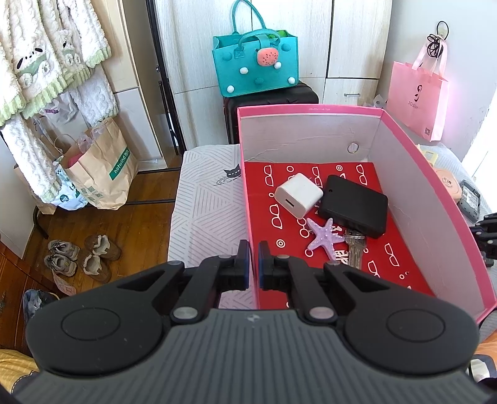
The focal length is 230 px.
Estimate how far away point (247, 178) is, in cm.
28.7
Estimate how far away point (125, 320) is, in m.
0.051
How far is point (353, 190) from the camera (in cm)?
27.8
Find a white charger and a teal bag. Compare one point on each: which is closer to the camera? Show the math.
White charger: pixel (299, 194), depth ≈ 25.6 cm
Teal bag: pixel (256, 61), depth ≈ 68.5 cm
Compare the depths: 25.6 < 68.5
Answer: white charger
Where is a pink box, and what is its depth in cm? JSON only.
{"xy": [289, 132], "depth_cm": 29.3}
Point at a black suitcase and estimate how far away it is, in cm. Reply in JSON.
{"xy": [301, 93], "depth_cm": 81.4}
